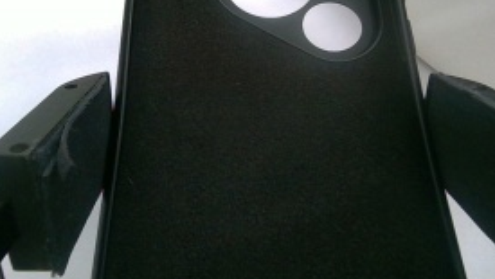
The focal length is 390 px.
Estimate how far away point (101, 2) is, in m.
0.255
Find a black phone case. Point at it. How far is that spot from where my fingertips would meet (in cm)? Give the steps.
Where the fingertips would meet: at (261, 97), depth ≈ 11.2 cm
Black phone case: at (276, 207), depth ≈ 8.1 cm
Ahead = object depth - fingertip depth = 8.1 - 11.2 = -3.1 cm
Right of the fingertips ≈ 0.0 cm
Down from the fingertips ≈ 2.2 cm
Straight-line distance = sqrt(ahead^2 + right^2 + down^2) = sqrt((-3.1)^2 + 0.0^2 + 2.2^2) = 3.8 cm
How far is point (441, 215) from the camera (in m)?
0.079
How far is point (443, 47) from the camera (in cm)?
26.5
